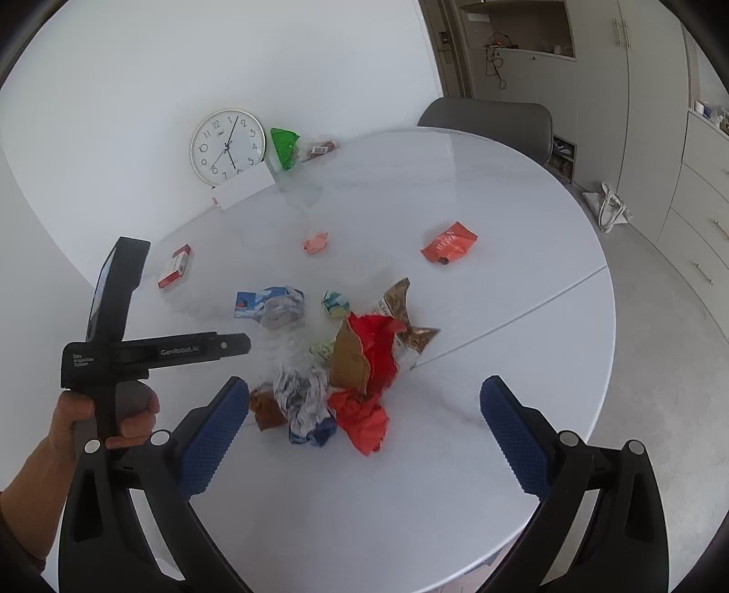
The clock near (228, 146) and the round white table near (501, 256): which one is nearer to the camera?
The round white table sits closer.

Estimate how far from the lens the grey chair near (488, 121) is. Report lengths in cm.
Looks like 65.7 cm.

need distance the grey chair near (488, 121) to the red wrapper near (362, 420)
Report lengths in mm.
Close to 852 mm.

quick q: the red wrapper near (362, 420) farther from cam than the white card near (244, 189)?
No

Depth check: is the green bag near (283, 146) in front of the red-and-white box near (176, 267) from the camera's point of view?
No

